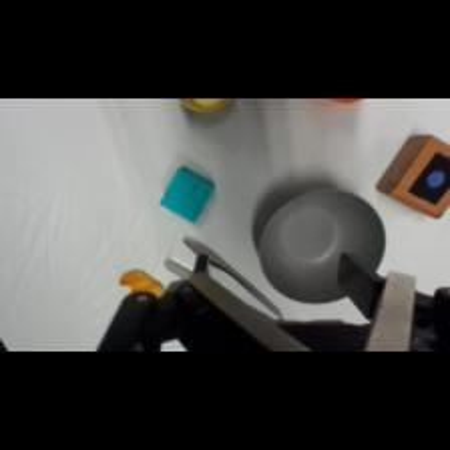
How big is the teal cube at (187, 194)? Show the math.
Actual span ≈ 5.8 cm
Opposite edges: (179, 213), (197, 175)
Apparent span = √((197 - 179)² + (213 - 175)²) = 42 px
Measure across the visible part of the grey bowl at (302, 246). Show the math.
Actual span ≈ 17.4 cm
Opposite edges: (273, 286), (366, 206)
Apparent span = √((366 - 273)² + (286 - 206)²) = 123 px
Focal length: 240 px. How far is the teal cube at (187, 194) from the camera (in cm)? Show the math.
Distance from the camera = focal length × actual span / apparent span = 240 × 5.8 / 42 = 33.1 cm
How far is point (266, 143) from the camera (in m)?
0.357
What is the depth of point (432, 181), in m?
0.336
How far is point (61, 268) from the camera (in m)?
0.419
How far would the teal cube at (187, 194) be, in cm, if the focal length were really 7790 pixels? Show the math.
Distance from the camera = focal length × actual span / apparent span = 7790 × 5.8 / 42 = 1075.8 cm
